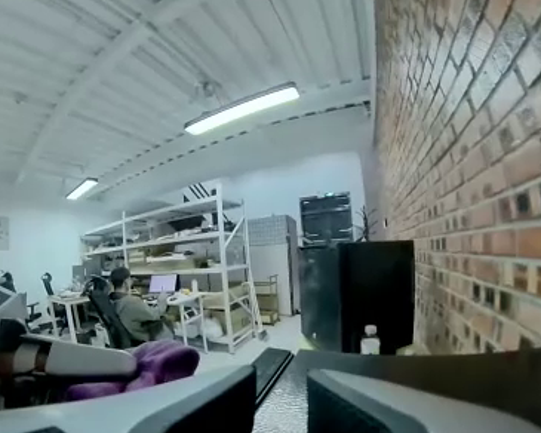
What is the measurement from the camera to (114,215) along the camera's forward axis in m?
4.145

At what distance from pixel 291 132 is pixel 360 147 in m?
0.934

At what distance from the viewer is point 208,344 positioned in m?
2.498

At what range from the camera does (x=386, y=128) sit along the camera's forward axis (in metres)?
1.597

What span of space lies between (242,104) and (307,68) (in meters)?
0.780

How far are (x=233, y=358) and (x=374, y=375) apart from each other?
2.503 metres

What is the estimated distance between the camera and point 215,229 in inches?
106.90

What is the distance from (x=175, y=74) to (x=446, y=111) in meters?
2.313

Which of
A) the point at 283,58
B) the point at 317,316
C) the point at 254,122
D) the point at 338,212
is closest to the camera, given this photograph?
the point at 317,316

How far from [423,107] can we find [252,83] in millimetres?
1996

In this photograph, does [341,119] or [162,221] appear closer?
[341,119]

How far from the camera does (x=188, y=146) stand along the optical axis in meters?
3.331

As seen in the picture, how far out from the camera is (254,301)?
2785mm

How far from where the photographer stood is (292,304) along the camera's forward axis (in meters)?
3.630

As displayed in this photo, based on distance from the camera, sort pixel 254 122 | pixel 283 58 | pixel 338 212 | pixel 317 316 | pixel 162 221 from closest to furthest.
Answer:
pixel 317 316 → pixel 283 58 → pixel 254 122 → pixel 162 221 → pixel 338 212

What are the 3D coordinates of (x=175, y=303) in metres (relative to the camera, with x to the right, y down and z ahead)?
(-0.987, 0.866, 2.077)

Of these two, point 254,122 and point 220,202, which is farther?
point 254,122

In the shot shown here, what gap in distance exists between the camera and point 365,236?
297.8cm

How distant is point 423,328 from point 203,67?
263.0 cm

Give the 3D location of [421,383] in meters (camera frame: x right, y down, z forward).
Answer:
(0.144, 0.151, 0.148)

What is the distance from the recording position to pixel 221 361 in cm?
208.9

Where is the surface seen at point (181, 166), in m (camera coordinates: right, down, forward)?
(-1.472, -0.855, 3.631)

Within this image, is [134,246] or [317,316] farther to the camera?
[134,246]
